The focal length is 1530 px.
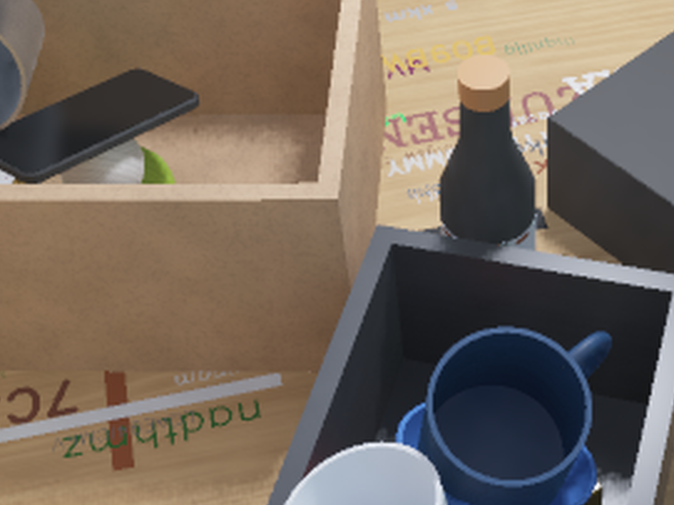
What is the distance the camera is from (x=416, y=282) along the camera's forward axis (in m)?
0.961

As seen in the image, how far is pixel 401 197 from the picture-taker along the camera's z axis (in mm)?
1129

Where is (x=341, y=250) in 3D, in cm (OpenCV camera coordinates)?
(0.3, -0.2, 93.3)

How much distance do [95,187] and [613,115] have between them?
354 millimetres

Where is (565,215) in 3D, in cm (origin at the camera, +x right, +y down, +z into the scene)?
(16.4, -2.7, 109.1)

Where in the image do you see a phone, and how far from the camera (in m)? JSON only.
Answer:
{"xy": [83, 125], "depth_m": 1.014}

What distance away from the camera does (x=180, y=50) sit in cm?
115.5

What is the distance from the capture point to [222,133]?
3.897ft

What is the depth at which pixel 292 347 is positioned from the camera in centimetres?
101.1

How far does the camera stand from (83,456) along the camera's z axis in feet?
3.295

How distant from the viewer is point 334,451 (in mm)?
891

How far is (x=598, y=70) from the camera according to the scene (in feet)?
3.933
